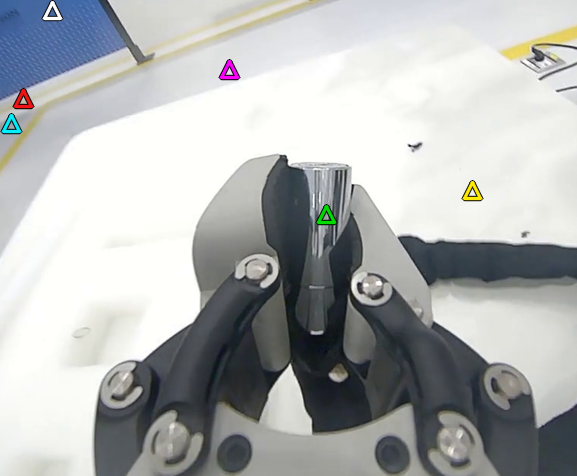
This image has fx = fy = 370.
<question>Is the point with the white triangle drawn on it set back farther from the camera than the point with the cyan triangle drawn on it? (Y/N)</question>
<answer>N.</answer>
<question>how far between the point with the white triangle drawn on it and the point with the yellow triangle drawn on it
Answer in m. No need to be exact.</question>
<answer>Around 3.2 m.</answer>
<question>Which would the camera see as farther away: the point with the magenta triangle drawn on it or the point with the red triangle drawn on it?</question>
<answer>The point with the red triangle drawn on it.</answer>
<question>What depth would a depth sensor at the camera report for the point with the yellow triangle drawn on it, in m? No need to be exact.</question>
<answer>Around 0.3 m.</answer>
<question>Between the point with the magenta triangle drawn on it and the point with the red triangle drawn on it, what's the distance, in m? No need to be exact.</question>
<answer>Around 1.9 m.</answer>
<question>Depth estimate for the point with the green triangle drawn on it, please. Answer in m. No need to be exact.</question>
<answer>Around 0.1 m.</answer>
